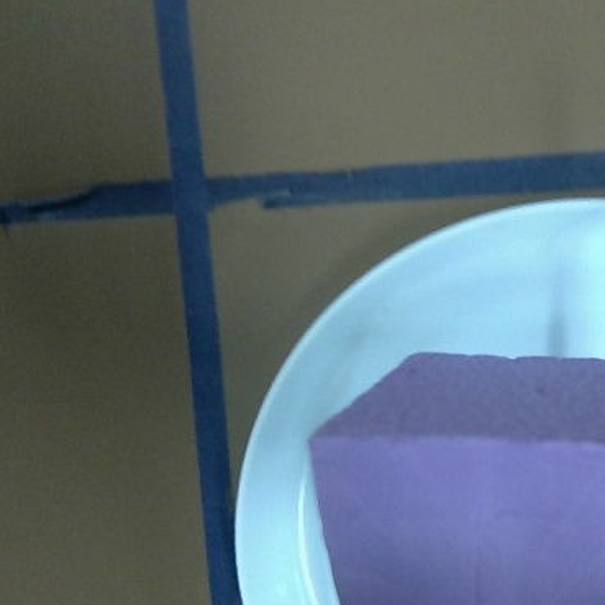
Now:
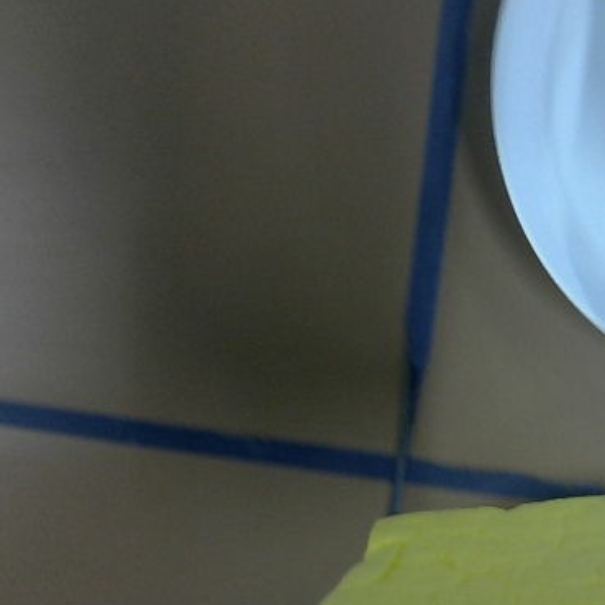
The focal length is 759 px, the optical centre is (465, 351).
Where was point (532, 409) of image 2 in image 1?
out of view
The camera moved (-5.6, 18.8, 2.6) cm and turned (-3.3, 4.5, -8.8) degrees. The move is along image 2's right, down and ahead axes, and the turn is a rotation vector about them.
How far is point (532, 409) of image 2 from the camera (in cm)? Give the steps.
Match in image 1: out of view, so can't triangulate
Depth ≈ 25.8 cm
